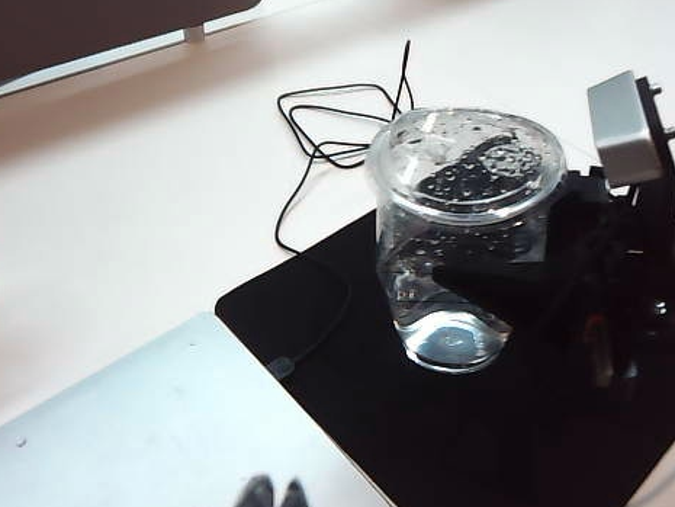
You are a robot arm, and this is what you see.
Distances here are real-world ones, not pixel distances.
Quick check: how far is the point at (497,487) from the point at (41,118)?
Just about 52.0 cm.
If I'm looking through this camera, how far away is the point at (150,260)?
Roughly 51.6 cm from the viewpoint.
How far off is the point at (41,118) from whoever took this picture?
Roughly 63.3 cm.
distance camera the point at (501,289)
It's about 34.6 cm away.
